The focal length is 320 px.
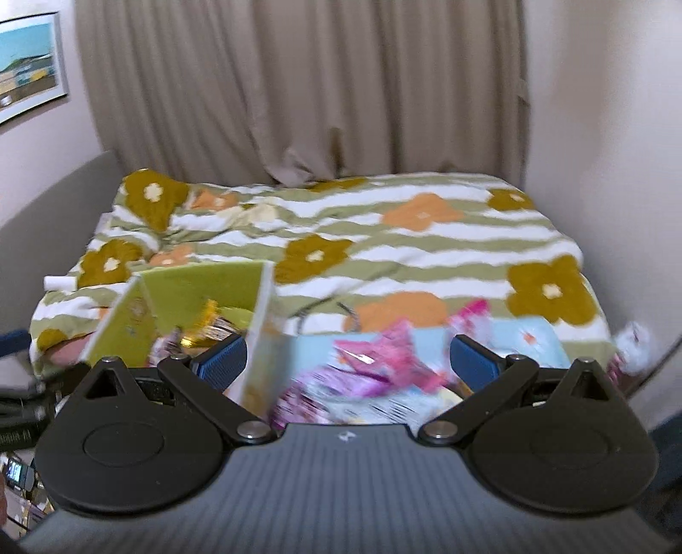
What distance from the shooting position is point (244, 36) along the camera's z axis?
3.262 ft

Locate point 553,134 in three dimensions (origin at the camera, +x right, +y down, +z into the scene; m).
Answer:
(0.840, -0.526, 1.005)

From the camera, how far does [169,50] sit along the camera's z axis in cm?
105.6

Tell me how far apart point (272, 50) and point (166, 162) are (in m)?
0.80

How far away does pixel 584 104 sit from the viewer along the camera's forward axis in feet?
2.49

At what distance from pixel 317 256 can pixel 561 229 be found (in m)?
0.97

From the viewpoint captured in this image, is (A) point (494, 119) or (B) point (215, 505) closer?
(B) point (215, 505)

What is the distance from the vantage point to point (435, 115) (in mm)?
1276

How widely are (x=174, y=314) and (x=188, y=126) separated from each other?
122.8 centimetres

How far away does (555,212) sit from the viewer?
1.10 m

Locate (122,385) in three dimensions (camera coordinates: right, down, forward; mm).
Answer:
(-59, 32, 64)

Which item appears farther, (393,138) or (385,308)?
(393,138)

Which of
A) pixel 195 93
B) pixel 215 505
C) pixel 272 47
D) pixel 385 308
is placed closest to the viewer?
pixel 215 505

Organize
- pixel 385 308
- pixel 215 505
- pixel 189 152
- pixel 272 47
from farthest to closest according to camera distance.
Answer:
pixel 189 152
pixel 272 47
pixel 385 308
pixel 215 505

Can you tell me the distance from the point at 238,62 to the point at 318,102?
0.40 m

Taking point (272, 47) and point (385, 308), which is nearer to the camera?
point (385, 308)

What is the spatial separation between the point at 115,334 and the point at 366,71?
4.207 feet

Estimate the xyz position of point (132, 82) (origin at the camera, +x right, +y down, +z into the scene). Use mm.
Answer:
(-1054, -898, 1113)

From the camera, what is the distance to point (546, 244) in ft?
2.74

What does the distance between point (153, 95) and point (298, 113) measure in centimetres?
76.2

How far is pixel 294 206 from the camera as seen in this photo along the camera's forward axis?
1.21 meters

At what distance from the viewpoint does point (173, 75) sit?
44.91 inches

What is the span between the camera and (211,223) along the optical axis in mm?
1121
